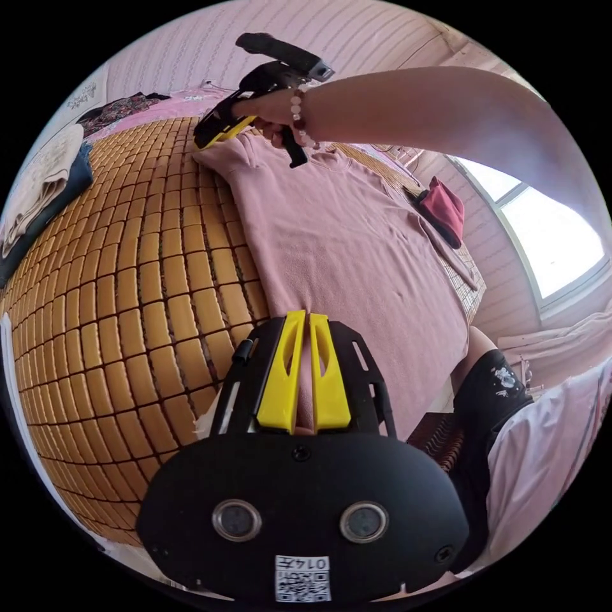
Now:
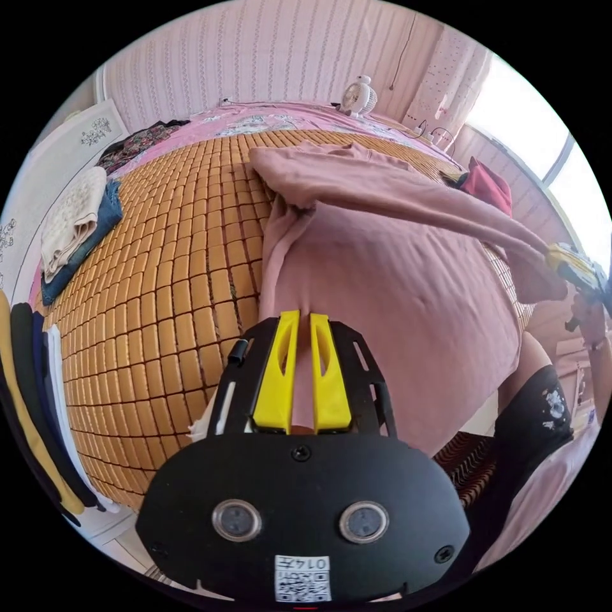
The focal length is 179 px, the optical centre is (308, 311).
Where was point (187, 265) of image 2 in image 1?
[180, 239]
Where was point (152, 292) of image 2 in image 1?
[133, 268]
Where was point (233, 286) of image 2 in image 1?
[239, 268]
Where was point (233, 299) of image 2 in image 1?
[239, 282]
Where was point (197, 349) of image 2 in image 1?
[200, 338]
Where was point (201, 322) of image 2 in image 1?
[204, 305]
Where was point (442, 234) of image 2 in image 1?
[407, 241]
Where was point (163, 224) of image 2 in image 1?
[144, 192]
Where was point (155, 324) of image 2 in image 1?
[138, 309]
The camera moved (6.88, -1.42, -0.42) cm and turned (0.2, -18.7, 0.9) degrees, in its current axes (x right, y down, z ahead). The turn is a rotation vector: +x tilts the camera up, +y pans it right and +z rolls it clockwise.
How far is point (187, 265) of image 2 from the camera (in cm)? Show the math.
Match in image 1: (180, 239)
Lens distortion: too large to triangulate
Estimated depth ≈ 18.4 cm
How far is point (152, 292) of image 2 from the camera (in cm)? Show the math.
Match in image 1: (133, 268)
Lens distortion: too large to triangulate
Estimated depth ≈ 16.7 cm
